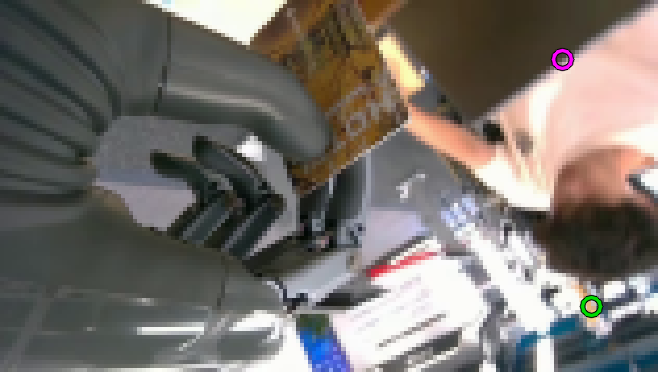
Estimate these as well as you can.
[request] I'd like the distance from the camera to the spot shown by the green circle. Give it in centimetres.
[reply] It's 178 centimeters away.
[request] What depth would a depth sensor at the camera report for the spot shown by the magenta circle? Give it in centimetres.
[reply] Looks like 27 centimeters.
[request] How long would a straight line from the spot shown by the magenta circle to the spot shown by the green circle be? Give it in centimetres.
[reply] About 208 centimeters.
